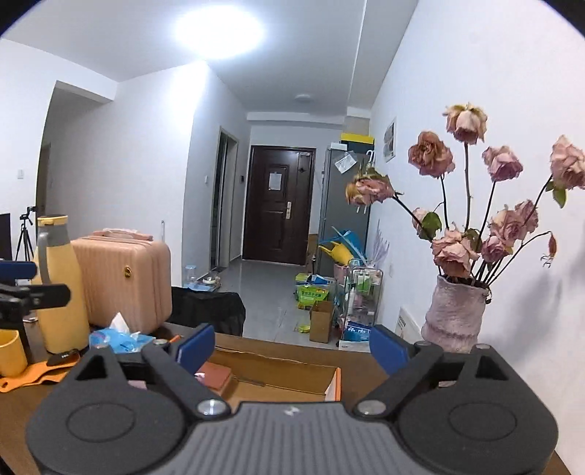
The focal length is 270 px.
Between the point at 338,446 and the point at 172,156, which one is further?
the point at 172,156

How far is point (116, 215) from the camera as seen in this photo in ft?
8.968

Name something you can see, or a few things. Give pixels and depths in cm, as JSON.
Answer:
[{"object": "yellow flask", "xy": [64, 329], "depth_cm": 43.2}, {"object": "pink suitcase", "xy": [124, 281], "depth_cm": 53.7}, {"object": "box", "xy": [293, 373], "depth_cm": 48.1}]

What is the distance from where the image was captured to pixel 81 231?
2.826 meters

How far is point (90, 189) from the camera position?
2709mm

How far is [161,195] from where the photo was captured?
264.7 cm

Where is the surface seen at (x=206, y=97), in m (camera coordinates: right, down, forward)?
(-1.016, -1.950, 2.640)

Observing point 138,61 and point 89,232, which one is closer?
point 138,61

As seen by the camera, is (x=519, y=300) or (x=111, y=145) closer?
(x=519, y=300)

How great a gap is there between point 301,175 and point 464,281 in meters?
4.438

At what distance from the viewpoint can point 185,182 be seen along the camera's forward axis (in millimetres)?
2635

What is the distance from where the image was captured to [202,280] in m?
3.212

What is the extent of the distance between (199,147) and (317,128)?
7.958ft

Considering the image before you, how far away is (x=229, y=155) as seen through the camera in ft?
12.682

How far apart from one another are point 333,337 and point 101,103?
4.026 m

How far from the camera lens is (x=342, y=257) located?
262.2 cm

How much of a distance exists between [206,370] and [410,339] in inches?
42.35

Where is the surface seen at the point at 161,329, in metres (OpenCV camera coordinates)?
(-0.351, 0.174, 0.650)
